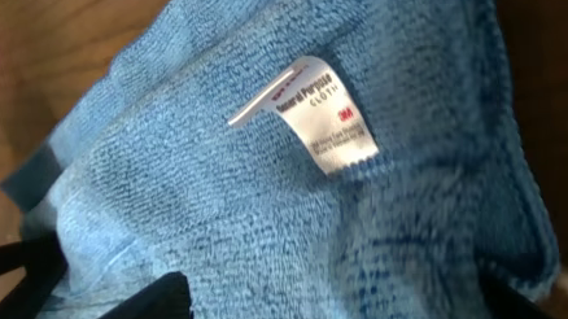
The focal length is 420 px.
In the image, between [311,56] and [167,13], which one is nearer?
[311,56]

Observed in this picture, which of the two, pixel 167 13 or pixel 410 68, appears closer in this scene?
pixel 410 68

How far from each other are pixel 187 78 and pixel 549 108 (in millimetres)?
101

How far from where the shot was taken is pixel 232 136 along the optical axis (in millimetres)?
128

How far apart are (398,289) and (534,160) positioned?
0.133 ft

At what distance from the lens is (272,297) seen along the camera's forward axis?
0.127m

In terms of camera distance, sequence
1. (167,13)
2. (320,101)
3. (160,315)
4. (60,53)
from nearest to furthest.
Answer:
1. (160,315)
2. (320,101)
3. (167,13)
4. (60,53)

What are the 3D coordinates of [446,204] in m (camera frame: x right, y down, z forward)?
(0.034, 0.009, 0.084)

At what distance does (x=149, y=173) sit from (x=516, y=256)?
0.412 ft

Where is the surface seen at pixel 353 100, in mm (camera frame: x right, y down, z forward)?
(16, -14, 98)

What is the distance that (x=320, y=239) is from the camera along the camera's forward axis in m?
0.113

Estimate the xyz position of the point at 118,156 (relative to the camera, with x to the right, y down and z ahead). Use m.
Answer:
(-0.063, -0.001, 0.169)

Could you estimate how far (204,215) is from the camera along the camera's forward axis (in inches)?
5.84

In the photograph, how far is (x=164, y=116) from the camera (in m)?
0.147

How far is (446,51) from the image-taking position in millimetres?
81

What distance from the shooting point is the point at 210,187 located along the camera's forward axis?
0.466ft

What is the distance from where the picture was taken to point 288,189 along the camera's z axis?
12.0cm

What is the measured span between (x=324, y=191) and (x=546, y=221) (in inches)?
2.08

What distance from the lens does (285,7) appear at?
0.346 ft

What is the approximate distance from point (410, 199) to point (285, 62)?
47 millimetres

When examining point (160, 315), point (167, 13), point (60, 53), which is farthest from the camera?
point (60, 53)

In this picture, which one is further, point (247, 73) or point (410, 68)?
point (247, 73)

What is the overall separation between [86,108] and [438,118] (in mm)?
176
